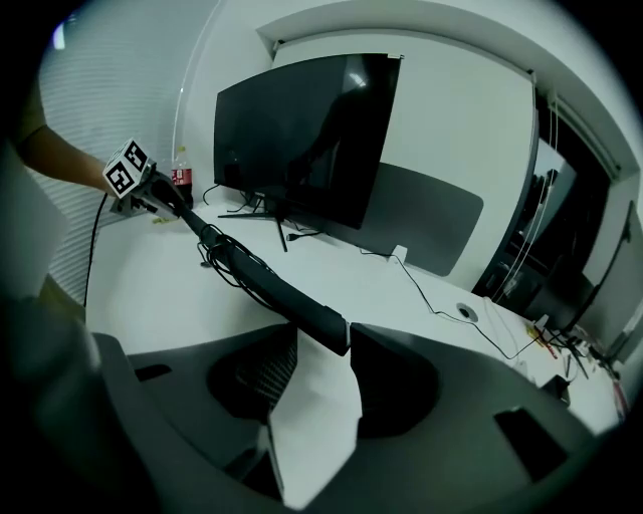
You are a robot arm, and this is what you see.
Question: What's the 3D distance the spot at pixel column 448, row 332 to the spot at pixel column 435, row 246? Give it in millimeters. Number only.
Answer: 226

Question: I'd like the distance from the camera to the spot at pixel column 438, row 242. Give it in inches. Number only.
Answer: 13.7

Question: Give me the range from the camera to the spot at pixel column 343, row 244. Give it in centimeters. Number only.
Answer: 47.4

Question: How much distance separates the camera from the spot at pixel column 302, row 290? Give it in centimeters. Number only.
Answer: 26.6

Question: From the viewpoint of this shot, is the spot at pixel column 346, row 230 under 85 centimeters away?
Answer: yes

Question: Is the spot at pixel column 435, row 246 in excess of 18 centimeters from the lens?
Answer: yes

